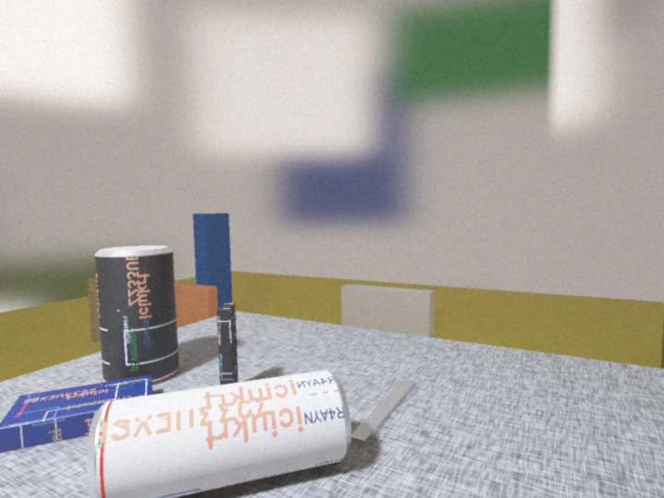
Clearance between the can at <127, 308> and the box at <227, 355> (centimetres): 6.3 centimetres
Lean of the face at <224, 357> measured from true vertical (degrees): 0 degrees
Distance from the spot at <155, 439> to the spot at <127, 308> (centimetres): 18.2 centimetres
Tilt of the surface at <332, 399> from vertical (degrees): 44 degrees
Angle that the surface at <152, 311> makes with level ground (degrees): 90 degrees
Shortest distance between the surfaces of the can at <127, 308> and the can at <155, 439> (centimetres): 12.7 centimetres
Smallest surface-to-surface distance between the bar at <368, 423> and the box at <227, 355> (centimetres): 10.9 centimetres
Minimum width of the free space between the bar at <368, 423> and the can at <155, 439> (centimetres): 1.2 centimetres
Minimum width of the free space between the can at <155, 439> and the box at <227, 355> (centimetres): 7.1 centimetres
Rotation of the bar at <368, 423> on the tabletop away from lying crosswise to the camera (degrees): 61 degrees
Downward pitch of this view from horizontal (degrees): 5 degrees
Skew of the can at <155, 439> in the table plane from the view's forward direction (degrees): 72 degrees
